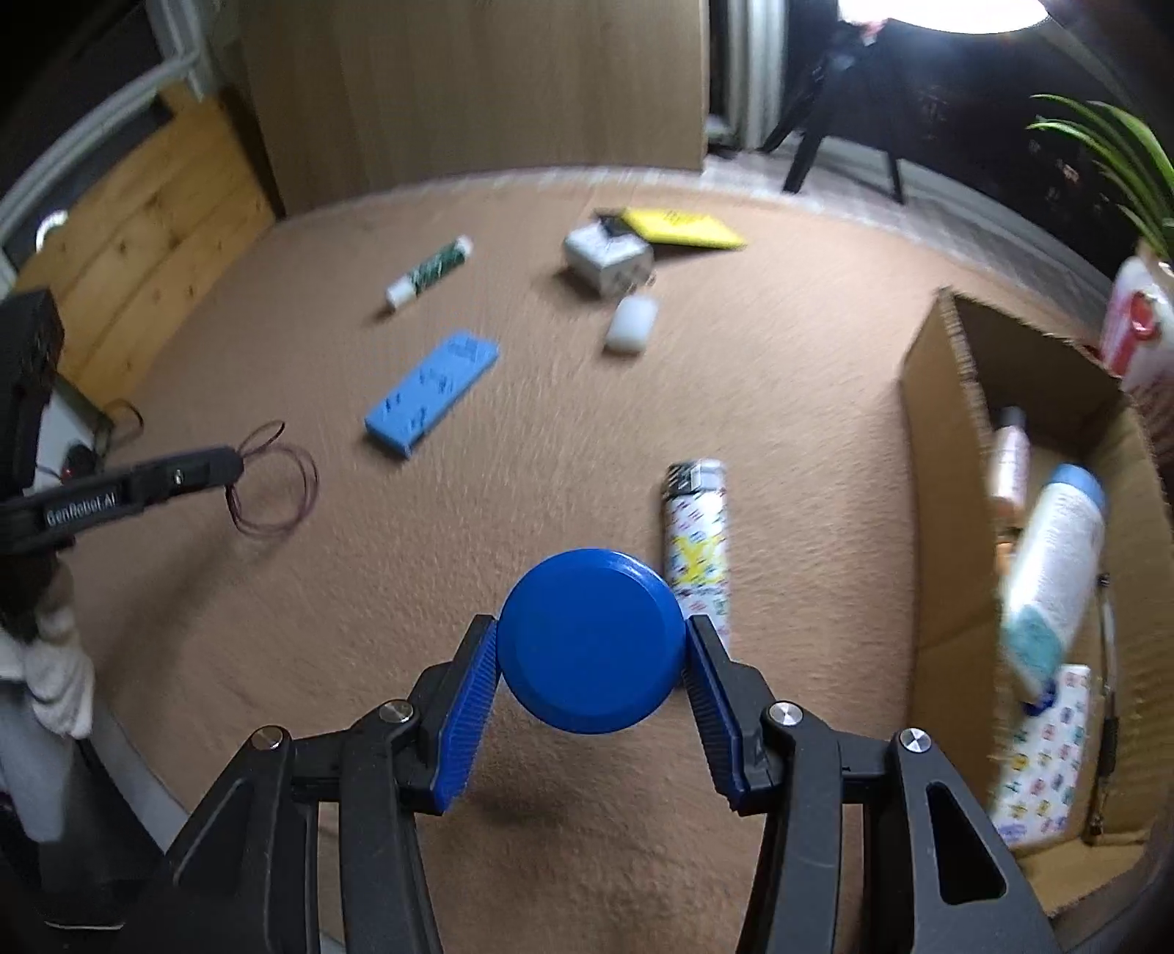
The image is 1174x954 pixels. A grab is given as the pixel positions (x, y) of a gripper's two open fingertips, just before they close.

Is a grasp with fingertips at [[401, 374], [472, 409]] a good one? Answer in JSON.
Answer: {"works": true}

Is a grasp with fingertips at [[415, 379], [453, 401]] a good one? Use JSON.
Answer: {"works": false, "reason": "too_narrow"}

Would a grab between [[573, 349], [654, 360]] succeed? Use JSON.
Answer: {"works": false, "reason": "slips"}

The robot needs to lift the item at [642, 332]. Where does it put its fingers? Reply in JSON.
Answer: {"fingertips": [[595, 323], [671, 336]]}

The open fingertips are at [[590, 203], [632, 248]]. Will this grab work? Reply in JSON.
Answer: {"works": false, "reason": "finger_hits_object"}

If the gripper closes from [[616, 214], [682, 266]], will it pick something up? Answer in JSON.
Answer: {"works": true}

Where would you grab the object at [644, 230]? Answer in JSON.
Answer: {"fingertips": [[586, 223], [671, 264]]}

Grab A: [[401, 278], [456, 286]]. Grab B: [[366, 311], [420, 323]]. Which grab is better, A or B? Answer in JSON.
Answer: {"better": "A", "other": "slips"}

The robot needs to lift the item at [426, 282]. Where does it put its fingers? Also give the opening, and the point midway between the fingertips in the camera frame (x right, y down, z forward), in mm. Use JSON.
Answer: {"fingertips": [[379, 312], [481, 247]], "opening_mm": 89, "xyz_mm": [-112, -165, 277]}

